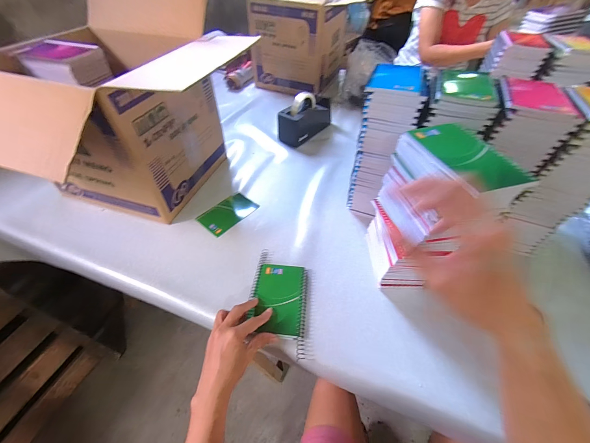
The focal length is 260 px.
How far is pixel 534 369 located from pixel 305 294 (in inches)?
12.41

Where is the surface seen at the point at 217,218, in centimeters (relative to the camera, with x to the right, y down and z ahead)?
(-17.8, -0.7, 59.2)

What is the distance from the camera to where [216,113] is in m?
0.635

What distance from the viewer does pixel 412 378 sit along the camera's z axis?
382 millimetres

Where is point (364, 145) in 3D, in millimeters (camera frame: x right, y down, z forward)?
(131, -145, 491)

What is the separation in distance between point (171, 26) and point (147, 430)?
128.3 cm

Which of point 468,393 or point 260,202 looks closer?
point 468,393

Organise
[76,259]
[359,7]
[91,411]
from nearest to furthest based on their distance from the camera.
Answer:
[76,259] → [91,411] → [359,7]

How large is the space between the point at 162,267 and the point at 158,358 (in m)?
0.817

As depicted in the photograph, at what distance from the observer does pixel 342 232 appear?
1.860 feet

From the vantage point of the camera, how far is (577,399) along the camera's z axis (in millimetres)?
192

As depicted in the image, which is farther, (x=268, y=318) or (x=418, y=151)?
(x=268, y=318)

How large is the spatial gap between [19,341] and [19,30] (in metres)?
0.982

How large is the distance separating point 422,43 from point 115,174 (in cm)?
122.3

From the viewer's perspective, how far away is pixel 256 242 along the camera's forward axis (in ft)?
1.778

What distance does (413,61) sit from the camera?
118.5 cm

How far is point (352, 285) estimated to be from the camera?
0.485m

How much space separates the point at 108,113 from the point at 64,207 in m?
0.365

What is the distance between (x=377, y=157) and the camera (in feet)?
1.640

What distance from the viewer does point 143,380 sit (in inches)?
41.08

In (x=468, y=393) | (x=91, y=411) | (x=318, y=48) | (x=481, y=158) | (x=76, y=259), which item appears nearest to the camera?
(x=481, y=158)

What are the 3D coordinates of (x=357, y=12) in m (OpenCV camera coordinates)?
(0.351, -1.173, 1.452)

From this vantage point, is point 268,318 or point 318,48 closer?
point 268,318
